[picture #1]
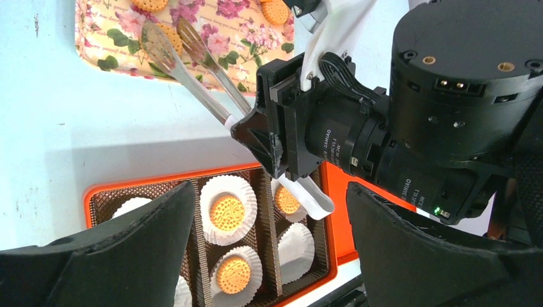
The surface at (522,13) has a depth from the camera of 3.8 inches.
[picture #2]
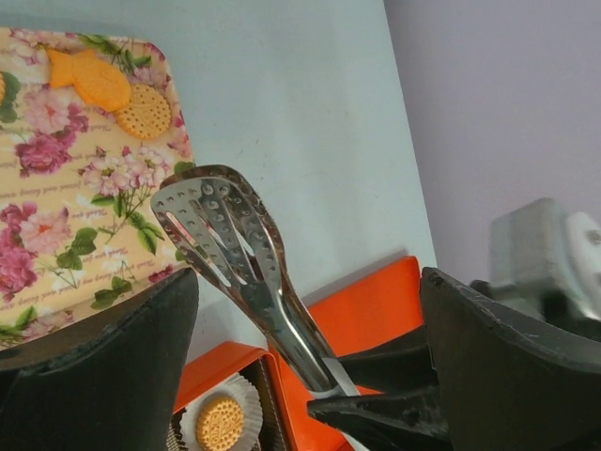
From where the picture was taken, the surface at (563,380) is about 2.4 inches away.
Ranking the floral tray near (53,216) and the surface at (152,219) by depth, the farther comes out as the surface at (152,219).
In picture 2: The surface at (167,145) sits 14.8 inches from the camera.
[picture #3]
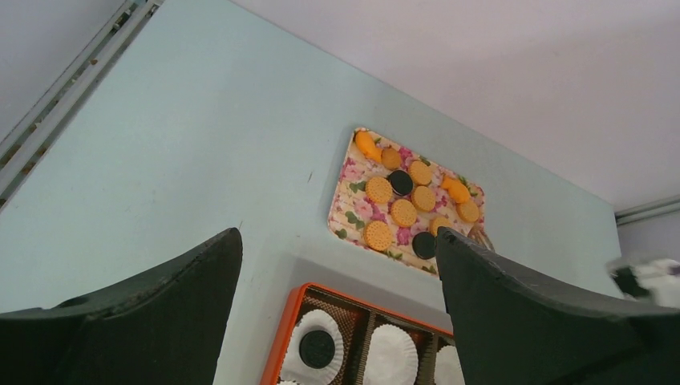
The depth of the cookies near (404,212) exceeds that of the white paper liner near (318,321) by 4.7 inches.
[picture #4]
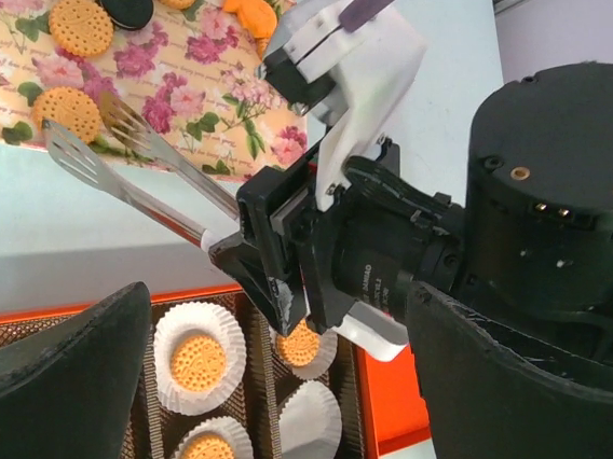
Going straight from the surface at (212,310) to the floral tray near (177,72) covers 8.7 inches.
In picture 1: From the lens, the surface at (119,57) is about 12.4 inches away.
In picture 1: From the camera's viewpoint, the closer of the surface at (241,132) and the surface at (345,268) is the surface at (241,132).
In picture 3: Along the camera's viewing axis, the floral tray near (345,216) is 21.4 inches out.
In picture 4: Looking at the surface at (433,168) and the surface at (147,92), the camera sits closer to the surface at (147,92).
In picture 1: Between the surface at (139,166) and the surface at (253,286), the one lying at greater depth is the surface at (253,286).
